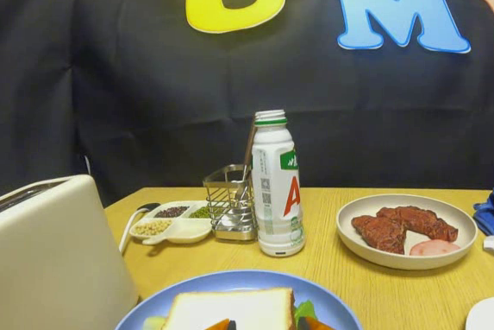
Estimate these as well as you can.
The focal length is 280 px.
Width-wise, the white bottle comes in at 0.057 metres.
The scene depth at the blue plate is 0.272 metres.
Of the round wooden table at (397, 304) and the white bottle, the more distant from the viewpoint is the white bottle.
